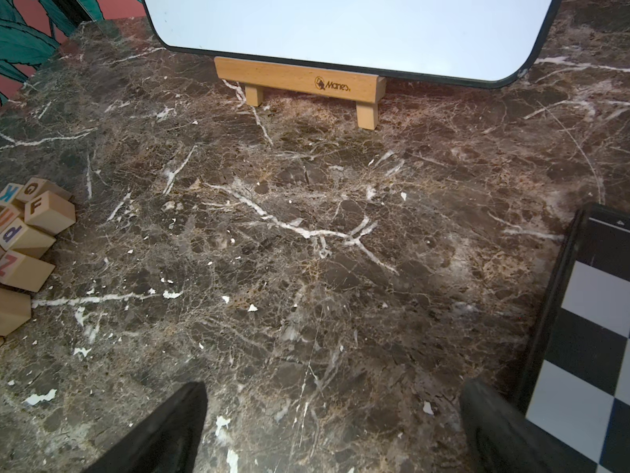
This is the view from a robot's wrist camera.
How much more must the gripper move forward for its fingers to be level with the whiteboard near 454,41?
Depth-wise, along the approach, the whiteboard near 454,41 lies in front of the fingers by 191 millimetres.
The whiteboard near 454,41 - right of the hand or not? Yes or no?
yes
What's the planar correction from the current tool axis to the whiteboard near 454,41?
In gripper coordinates, pointing the fingers straight at the whiteboard near 454,41 calls for a shift of 97 millimetres to the right and 127 millimetres up.
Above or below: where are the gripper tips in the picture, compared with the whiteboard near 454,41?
In the picture, the gripper tips are below the whiteboard near 454,41.
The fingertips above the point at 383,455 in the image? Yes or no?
Yes.
